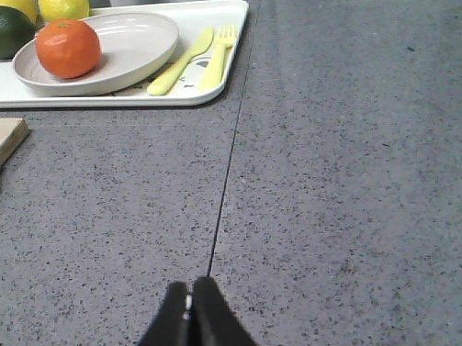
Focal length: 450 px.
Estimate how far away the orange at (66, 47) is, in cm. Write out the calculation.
True span ~ 6.9 cm
Endpoints: (38, 55), (98, 40)
Span in the image = sqrt((98 - 38)**2 + (55 - 40)**2) = 62 px
Depth = focal length * true span / span in the image = 450 * 6.9 / 62 = 50.1 cm
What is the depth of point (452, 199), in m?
0.311
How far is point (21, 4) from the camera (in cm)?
63.8
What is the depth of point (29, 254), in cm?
32.8
